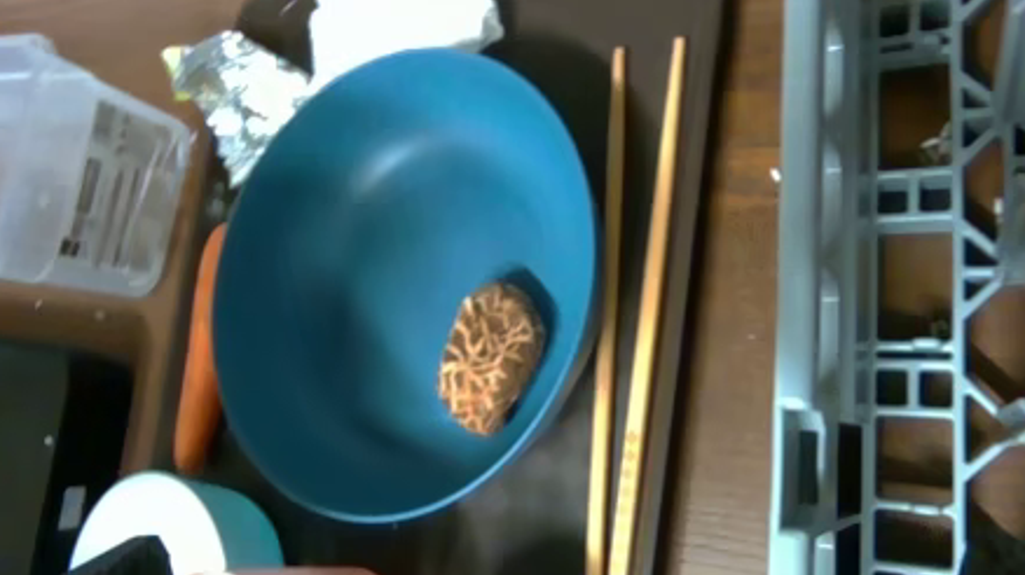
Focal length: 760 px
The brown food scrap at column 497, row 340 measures 1.6 inches across.
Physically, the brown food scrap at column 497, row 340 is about 2.4 inches in length.
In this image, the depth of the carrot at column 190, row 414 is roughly 16.0 inches.
